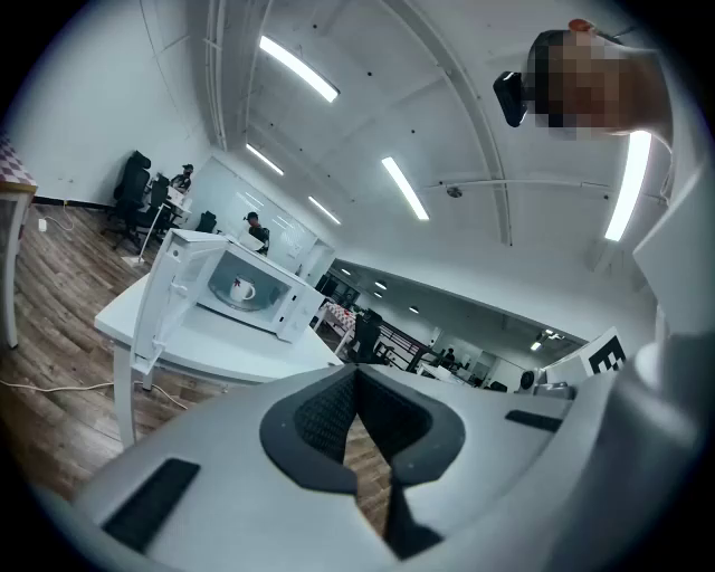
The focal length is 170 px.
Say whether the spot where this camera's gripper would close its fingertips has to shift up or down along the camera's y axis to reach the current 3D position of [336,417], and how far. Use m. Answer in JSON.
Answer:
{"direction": "down", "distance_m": 0.019}

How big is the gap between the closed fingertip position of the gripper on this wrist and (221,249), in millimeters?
549

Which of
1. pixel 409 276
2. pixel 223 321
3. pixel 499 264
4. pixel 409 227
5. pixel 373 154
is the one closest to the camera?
pixel 223 321

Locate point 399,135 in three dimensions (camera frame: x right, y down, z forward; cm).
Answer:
(70.9, -247.2, 223.6)

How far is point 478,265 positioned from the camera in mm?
2820

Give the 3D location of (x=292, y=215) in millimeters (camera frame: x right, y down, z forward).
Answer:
(-2134, -2279, 5160)

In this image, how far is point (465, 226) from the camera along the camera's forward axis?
10.299ft

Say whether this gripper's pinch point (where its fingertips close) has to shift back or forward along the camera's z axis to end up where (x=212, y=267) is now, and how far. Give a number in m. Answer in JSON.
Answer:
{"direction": "forward", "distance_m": 0.326}

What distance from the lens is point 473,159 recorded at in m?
1.87

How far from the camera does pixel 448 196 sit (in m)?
2.78

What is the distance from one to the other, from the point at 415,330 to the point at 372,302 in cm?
172.1

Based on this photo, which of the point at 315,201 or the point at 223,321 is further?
the point at 315,201

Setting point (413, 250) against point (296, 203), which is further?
point (296, 203)

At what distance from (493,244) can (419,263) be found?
160.9 centimetres

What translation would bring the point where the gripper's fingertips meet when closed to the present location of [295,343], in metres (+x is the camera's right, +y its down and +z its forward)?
(-0.289, 0.221, 0.616)

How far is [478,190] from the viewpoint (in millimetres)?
2254

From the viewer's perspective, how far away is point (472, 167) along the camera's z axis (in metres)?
1.99

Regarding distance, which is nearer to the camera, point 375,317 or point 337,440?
point 337,440

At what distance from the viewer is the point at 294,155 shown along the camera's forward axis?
13.396 ft

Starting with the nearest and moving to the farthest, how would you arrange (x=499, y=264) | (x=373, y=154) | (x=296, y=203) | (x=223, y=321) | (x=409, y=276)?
(x=223, y=321) < (x=499, y=264) < (x=373, y=154) < (x=409, y=276) < (x=296, y=203)

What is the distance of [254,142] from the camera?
368.9 centimetres

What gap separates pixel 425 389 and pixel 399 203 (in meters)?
4.40

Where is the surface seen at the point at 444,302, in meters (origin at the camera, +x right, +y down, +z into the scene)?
(2.791, 0.589, 5.036)

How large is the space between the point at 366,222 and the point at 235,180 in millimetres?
4416

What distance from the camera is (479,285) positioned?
8.818ft

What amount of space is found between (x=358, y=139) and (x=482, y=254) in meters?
3.31

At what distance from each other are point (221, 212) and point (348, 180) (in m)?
3.78
